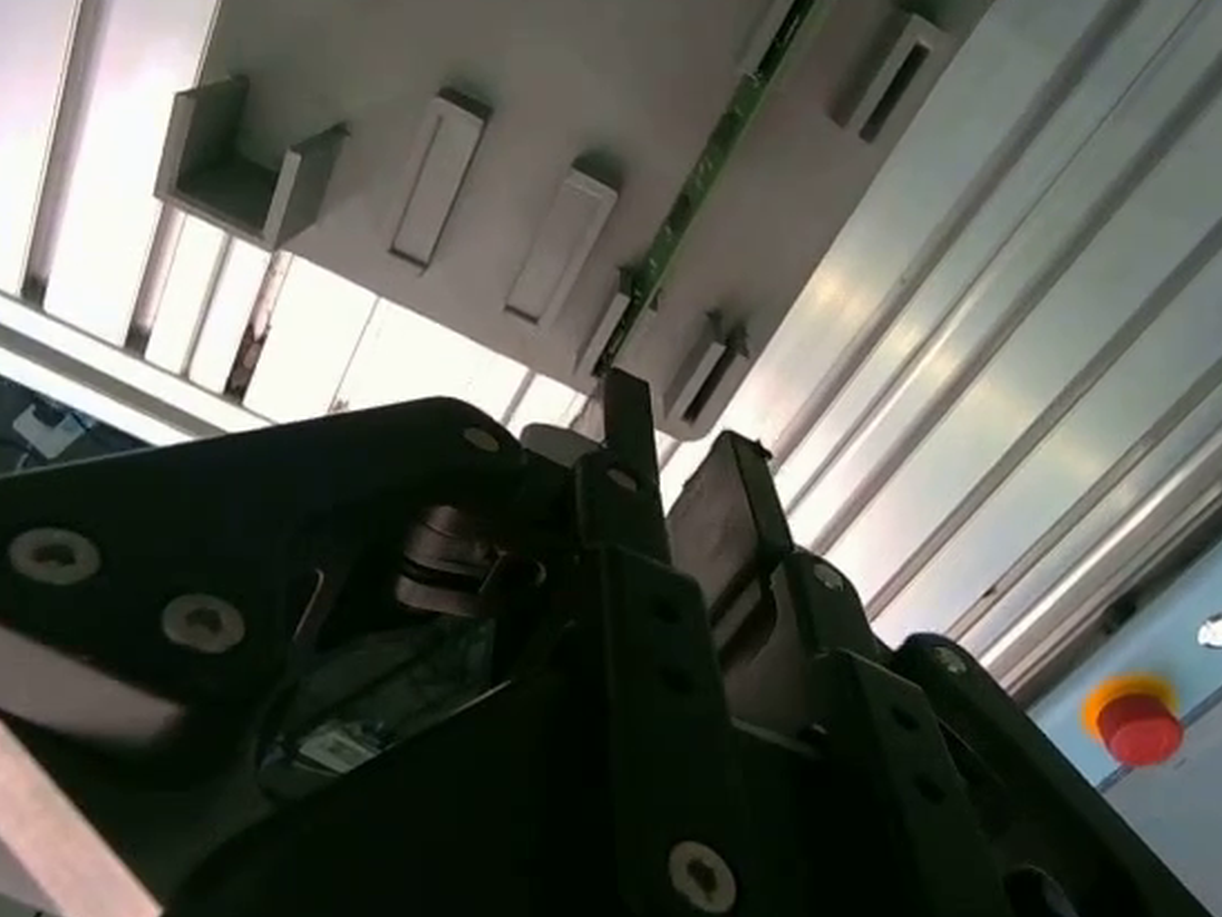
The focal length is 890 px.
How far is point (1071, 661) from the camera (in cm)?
38.5
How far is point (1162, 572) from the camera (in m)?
0.364
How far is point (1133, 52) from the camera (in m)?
0.270
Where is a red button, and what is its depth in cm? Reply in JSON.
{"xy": [1140, 730], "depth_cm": 34.6}
